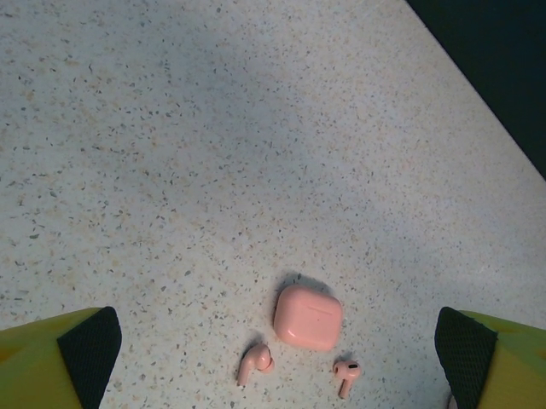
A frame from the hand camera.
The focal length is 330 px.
Which is the closer of the two, pixel 195,267 or pixel 331,221?

Pixel 195,267

Find the distance between pixel 418,367 and the camera. A rough figure will do.

34 centimetres

Can you tell how far pixel 76,185 is from the camera? A rough figure will do.

20 centimetres

